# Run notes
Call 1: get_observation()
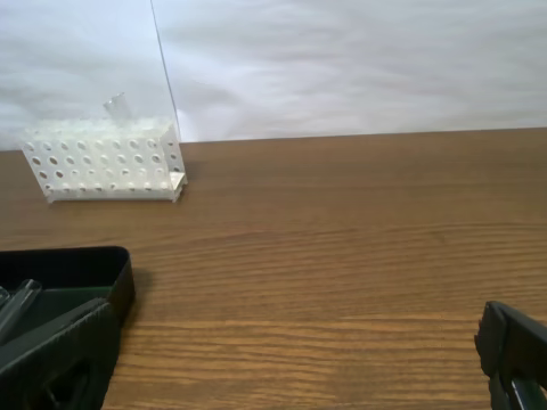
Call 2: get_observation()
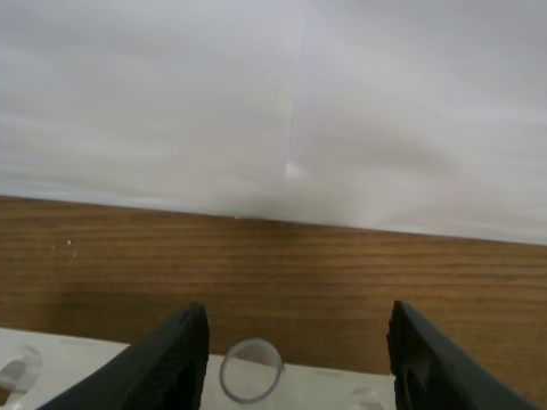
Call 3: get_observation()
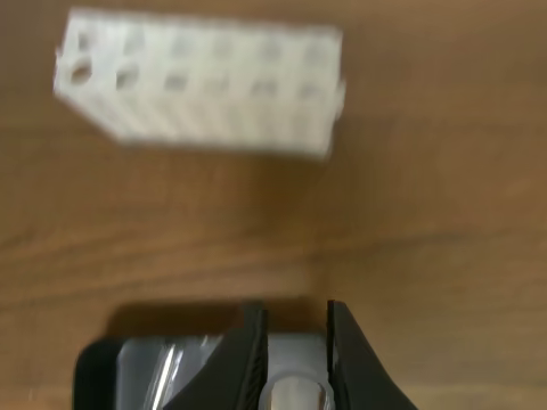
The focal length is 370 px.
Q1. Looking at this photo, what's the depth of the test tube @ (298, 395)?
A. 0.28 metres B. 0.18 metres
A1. A

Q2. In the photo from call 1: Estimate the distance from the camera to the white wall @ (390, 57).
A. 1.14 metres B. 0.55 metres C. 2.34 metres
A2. B

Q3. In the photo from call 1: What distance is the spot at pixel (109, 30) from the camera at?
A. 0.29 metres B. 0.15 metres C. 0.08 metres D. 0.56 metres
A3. D

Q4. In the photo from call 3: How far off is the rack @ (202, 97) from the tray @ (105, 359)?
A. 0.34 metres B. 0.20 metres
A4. B

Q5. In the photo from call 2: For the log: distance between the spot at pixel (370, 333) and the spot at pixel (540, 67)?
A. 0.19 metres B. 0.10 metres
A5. A

